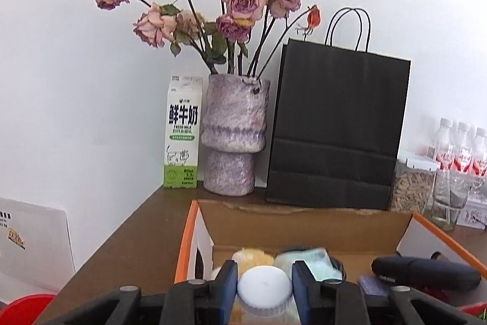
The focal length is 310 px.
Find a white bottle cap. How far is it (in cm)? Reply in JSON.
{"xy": [264, 288], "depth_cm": 12.9}
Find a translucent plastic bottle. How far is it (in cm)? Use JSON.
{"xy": [462, 145], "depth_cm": 67.3}
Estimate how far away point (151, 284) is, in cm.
33.6
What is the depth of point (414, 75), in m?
0.66
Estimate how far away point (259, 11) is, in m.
0.47
